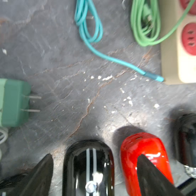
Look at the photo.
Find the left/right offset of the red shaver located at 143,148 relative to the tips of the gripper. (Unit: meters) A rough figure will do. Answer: About 0.05 m to the right.
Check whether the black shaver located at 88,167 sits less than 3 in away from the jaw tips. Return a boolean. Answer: true
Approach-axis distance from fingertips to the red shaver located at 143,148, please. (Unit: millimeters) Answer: 27 mm.
